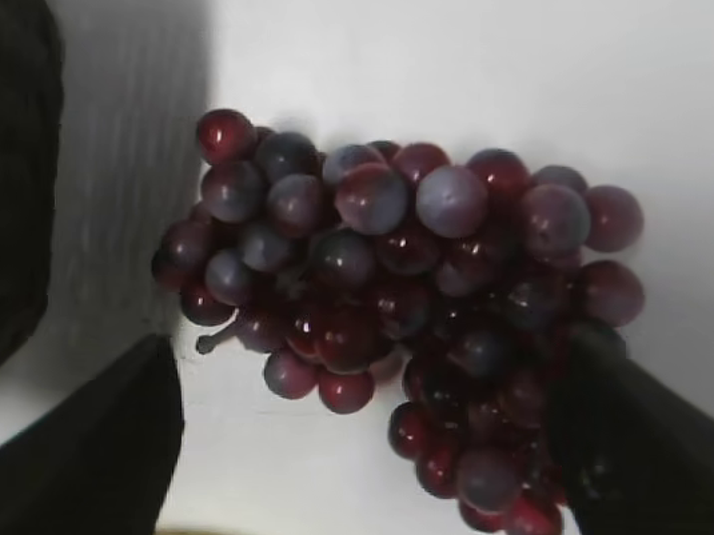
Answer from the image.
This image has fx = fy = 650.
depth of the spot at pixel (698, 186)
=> 19.8 cm.
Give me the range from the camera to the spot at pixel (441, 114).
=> 21.0 cm.
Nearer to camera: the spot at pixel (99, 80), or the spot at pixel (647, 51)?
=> The spot at pixel (647, 51).
